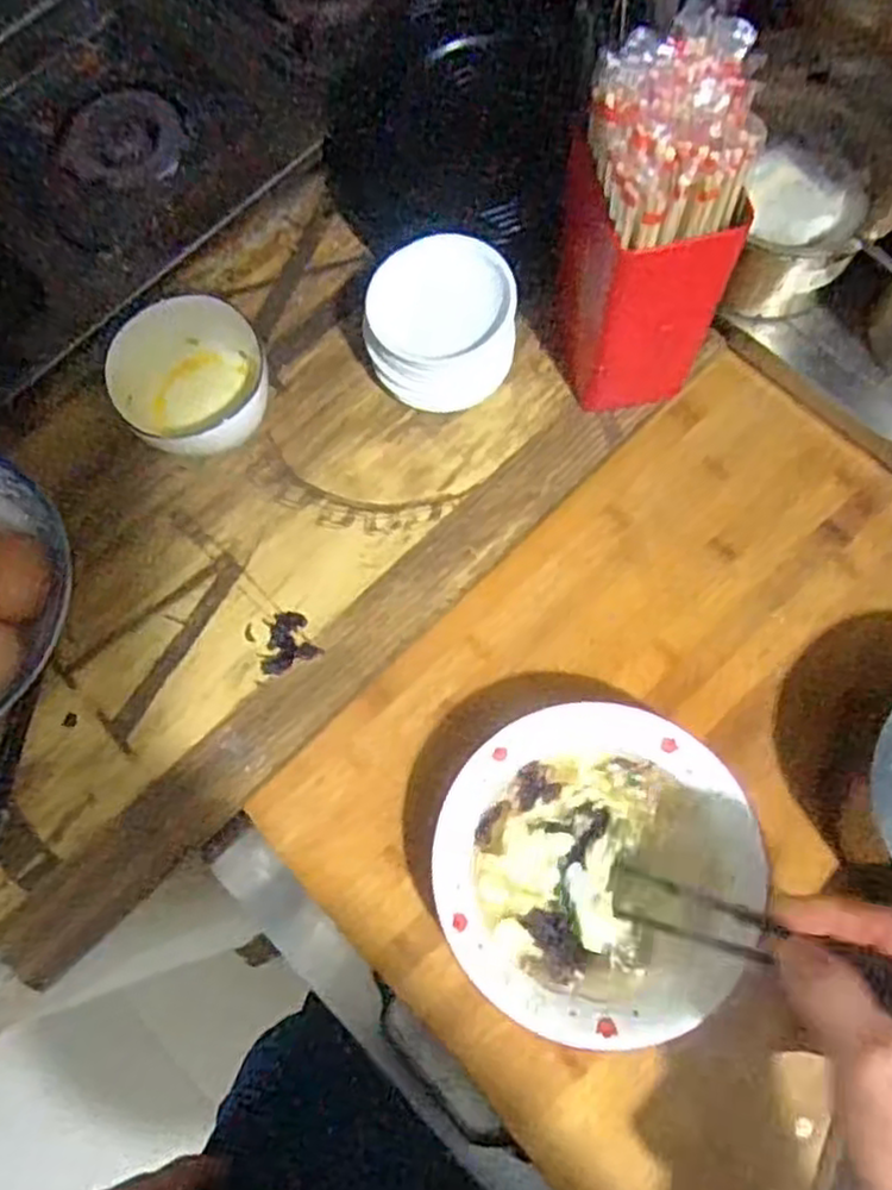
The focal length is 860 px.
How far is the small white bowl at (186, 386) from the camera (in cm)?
57.3
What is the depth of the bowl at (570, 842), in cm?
48.7
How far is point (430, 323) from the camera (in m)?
0.523
